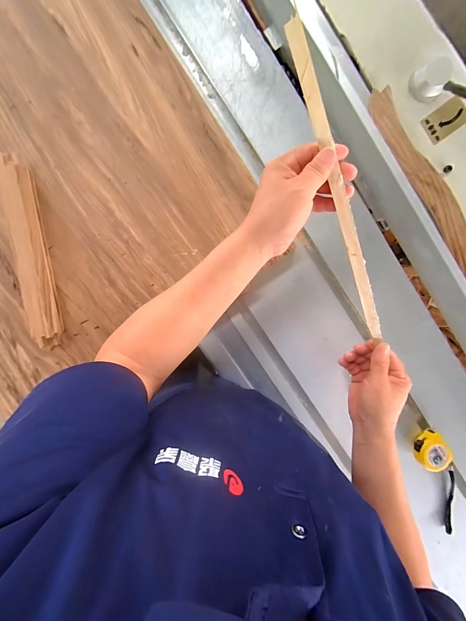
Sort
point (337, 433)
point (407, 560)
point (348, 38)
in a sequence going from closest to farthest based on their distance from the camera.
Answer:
1. point (407, 560)
2. point (348, 38)
3. point (337, 433)

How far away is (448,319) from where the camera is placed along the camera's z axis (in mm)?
488

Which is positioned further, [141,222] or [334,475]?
[141,222]

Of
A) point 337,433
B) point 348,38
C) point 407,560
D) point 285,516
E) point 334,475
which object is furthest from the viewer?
point 337,433

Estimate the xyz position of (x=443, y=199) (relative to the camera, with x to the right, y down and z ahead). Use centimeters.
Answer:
(31.1, -16.5, 42.0)

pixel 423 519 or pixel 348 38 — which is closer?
pixel 348 38

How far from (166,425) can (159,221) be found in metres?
0.33

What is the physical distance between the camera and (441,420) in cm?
54.5

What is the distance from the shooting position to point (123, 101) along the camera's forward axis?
1.483 feet

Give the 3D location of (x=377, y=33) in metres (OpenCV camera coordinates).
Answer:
(0.210, -0.402, 0.413)

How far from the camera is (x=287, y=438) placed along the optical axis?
1.106 ft

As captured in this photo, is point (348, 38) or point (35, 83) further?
point (35, 83)

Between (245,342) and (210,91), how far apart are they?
44.6 cm

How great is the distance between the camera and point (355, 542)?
23.5 centimetres

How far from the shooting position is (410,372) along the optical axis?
53.9 centimetres

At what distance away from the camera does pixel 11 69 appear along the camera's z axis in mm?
457

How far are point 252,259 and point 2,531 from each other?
0.28m

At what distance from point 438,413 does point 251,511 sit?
0.50 meters

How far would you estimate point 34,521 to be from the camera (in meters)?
0.15

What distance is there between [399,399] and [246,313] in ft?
0.89

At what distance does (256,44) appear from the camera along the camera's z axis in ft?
1.51

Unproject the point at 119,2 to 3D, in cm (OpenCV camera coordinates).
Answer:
(-17.3, -46.9, 43.3)

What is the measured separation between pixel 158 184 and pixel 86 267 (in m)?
0.19
